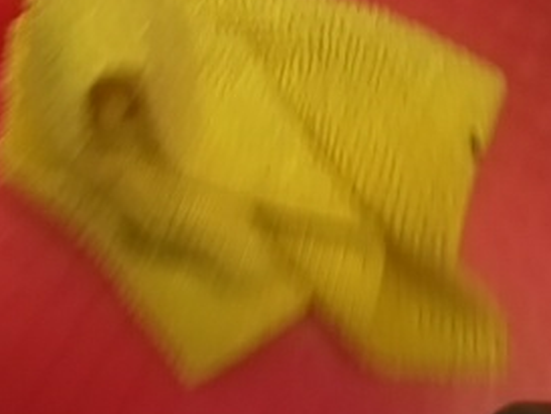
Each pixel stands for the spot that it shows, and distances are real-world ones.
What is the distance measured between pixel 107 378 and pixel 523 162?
0.101m

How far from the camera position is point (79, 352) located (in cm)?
13.9

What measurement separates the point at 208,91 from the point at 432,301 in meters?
0.061

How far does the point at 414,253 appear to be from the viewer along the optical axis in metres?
0.132

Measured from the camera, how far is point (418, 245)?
132mm

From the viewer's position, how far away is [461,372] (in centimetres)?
14.0

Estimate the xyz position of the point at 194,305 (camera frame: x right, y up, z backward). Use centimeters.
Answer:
(-1.6, -2.0, -13.1)

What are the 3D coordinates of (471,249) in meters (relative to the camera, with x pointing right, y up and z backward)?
(0.041, -0.009, -0.146)

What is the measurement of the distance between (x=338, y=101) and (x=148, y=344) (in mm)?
64

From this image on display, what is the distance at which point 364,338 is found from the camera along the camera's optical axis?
0.138m

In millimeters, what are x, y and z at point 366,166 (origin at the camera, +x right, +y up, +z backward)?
(17, 8, -132)

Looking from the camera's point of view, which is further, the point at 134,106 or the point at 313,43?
the point at 313,43

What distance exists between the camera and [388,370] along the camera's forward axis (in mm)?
140

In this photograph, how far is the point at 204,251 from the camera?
0.124m

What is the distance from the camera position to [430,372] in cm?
14.0

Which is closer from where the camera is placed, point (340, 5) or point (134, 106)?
point (134, 106)

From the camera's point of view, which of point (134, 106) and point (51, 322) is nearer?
point (134, 106)

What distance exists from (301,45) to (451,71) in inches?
1.18

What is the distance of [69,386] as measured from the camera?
0.137 m

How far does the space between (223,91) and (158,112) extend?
0.76 inches

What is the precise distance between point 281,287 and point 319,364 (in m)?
0.020
